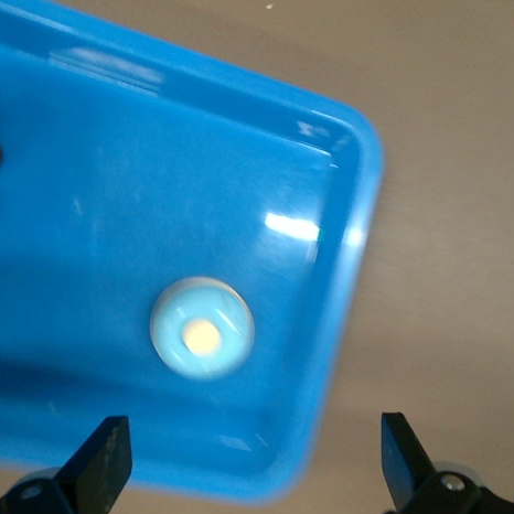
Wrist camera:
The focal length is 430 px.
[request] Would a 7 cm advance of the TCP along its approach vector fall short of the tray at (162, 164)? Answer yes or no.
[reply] yes
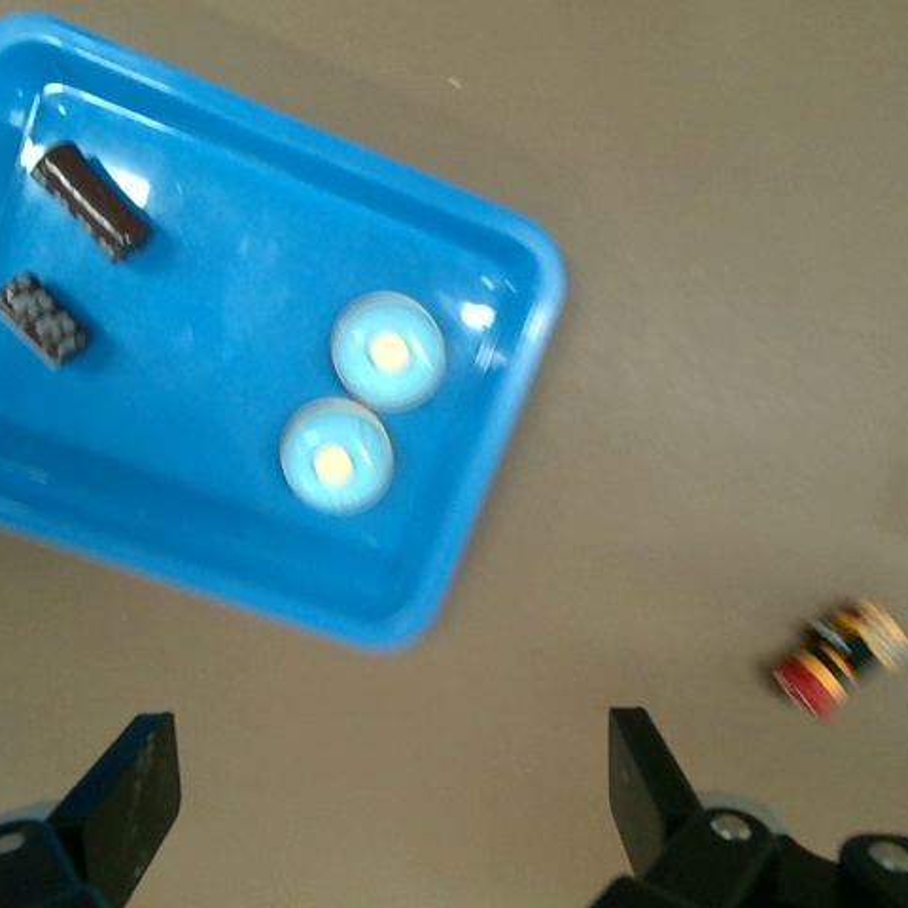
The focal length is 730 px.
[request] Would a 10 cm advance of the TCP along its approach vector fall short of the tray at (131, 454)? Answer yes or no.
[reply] yes
